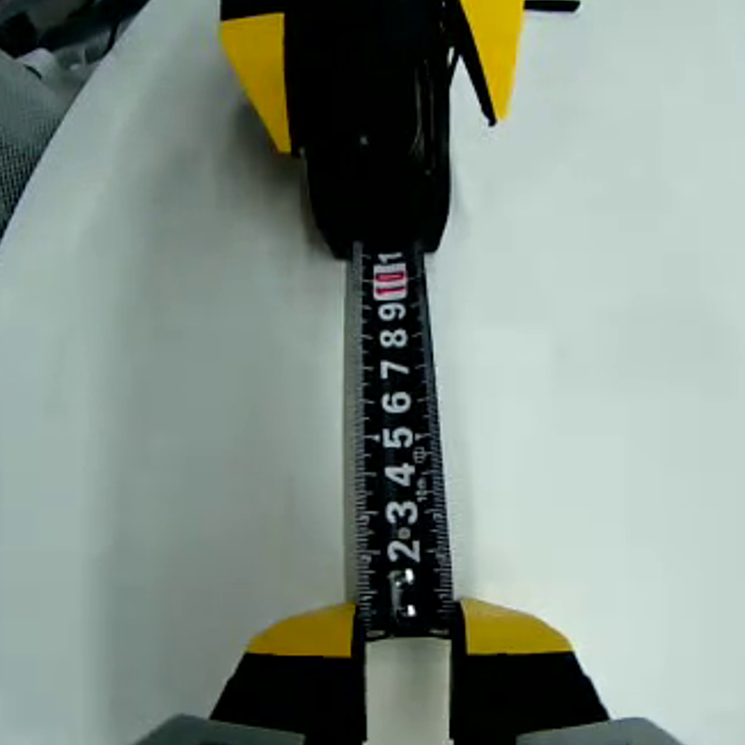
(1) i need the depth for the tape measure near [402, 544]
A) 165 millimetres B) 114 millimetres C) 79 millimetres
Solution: B
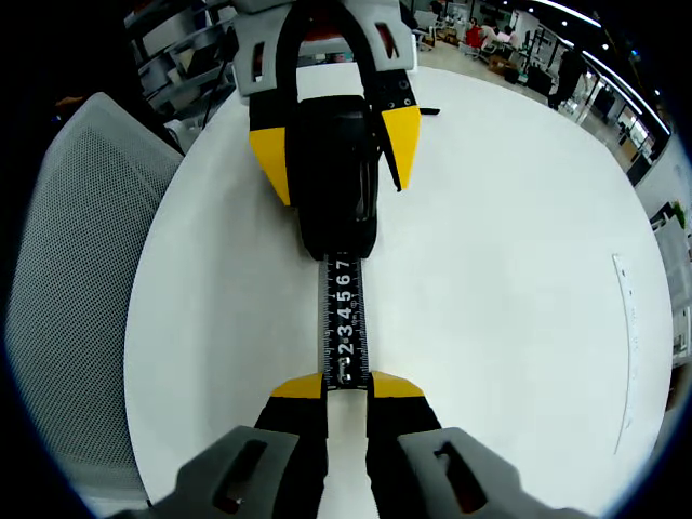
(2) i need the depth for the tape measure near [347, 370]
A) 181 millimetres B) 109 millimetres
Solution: B
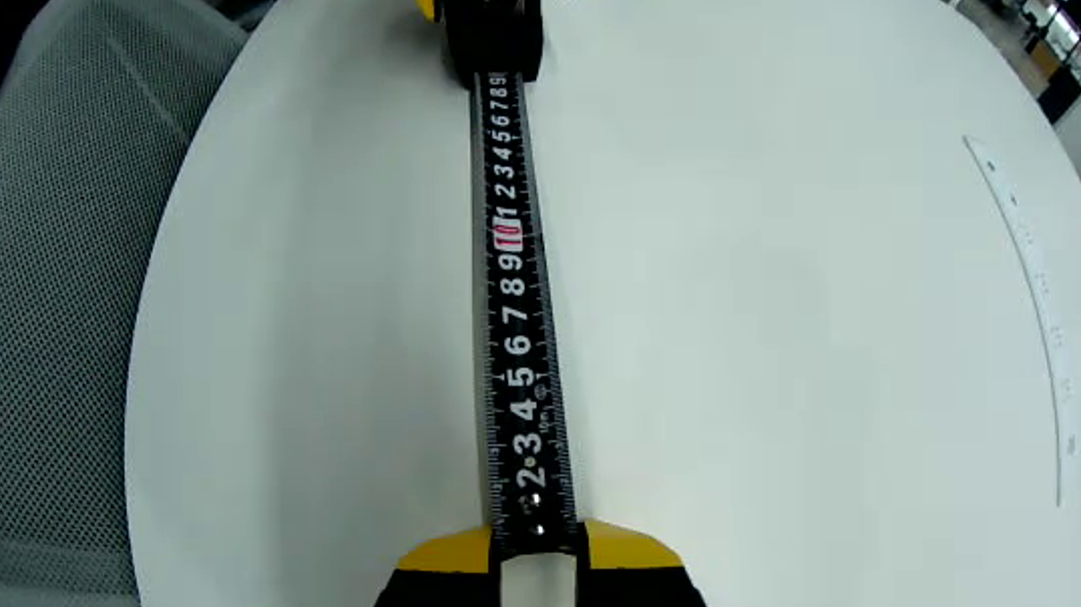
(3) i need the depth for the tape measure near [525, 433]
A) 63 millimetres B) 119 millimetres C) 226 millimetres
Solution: B
